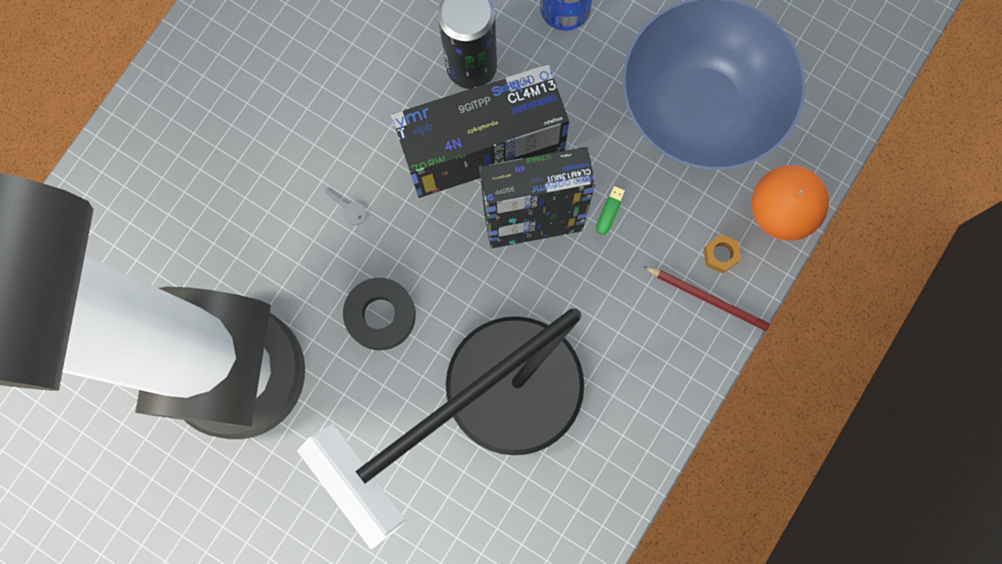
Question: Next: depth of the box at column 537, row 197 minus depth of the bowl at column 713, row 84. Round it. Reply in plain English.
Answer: Roughly -8 in.

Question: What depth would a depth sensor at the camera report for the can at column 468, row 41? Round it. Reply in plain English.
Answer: The camera is 39 in from the can at column 468, row 41.

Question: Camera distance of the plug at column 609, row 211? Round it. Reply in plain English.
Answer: Somewhere near 43 in.

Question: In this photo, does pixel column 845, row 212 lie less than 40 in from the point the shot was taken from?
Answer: no

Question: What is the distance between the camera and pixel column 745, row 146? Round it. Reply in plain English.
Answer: Somewhere near 43 in.

